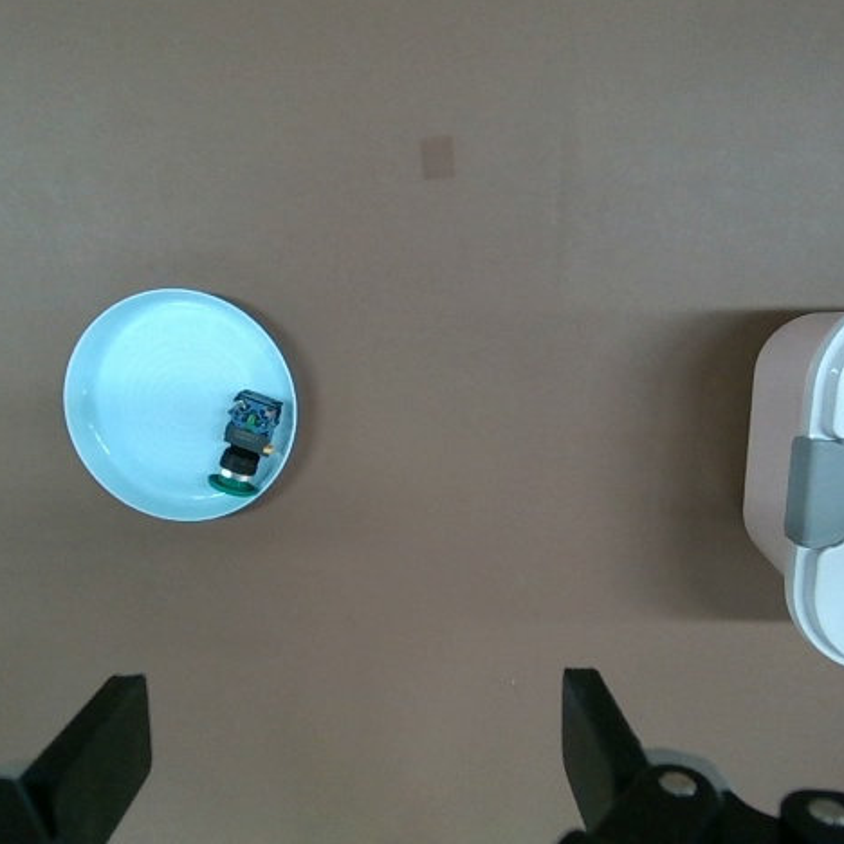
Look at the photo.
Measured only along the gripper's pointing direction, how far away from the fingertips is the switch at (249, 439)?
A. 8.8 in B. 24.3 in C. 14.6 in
C
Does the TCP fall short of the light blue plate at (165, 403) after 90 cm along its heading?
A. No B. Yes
A
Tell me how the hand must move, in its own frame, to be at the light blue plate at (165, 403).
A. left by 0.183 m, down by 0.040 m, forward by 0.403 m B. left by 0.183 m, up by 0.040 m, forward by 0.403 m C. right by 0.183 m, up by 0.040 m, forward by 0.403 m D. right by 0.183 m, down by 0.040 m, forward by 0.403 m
B
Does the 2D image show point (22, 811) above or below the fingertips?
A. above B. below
B
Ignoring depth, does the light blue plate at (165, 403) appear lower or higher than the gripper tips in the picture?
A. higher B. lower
A
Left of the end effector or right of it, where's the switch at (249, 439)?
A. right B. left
B
